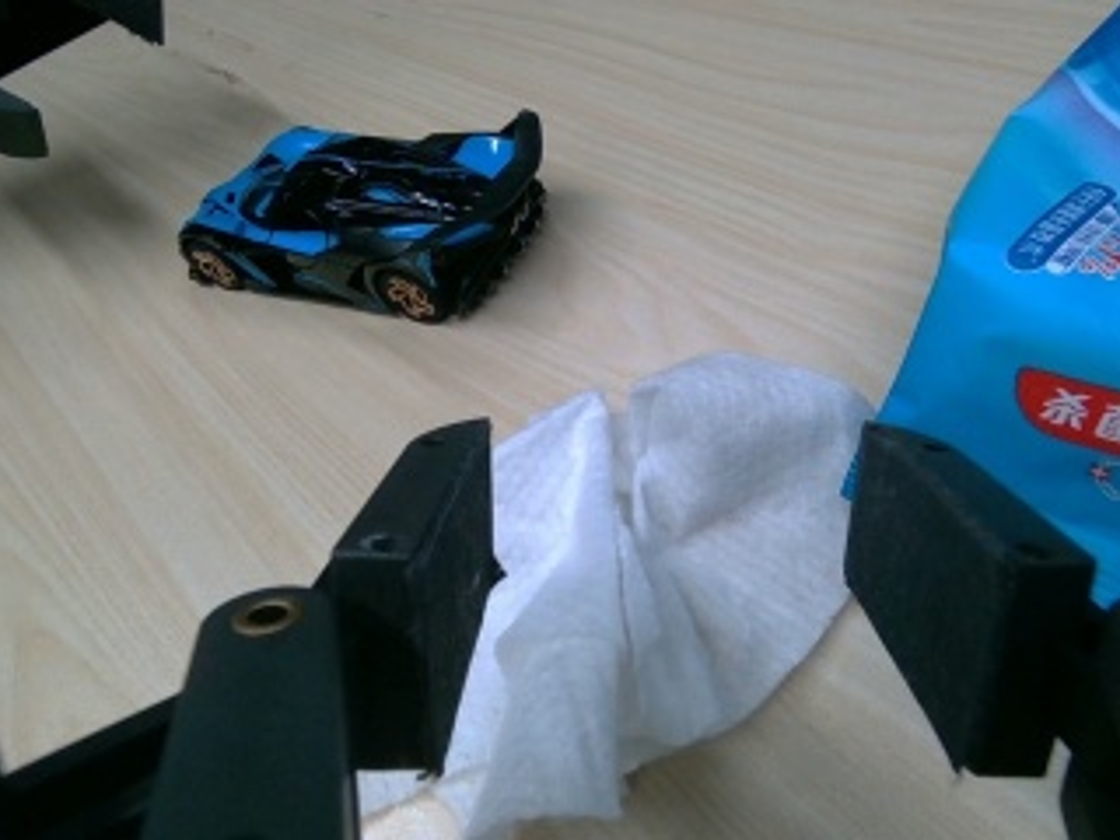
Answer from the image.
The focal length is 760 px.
From what you can see on screen, is the white tissue up or down from the car?
a. down
b. up
a
The car is fixed in place; which horizontal direction should the white tissue be shifted to reach it?
a. right
b. left
b
